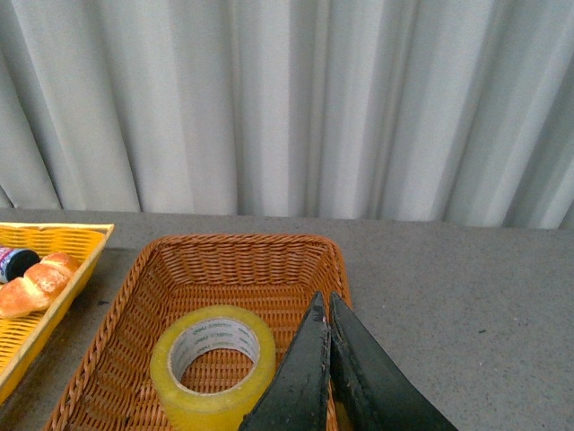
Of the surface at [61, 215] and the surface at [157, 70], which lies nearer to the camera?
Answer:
surface at [157, 70]
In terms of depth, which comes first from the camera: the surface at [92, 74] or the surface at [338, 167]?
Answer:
surface at [92, 74]
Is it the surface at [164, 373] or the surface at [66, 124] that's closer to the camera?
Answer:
surface at [164, 373]
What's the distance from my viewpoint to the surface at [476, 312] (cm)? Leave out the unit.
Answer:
45.2
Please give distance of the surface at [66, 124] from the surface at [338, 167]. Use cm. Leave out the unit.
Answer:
42.8
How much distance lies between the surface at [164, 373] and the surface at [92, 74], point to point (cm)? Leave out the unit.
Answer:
42.9
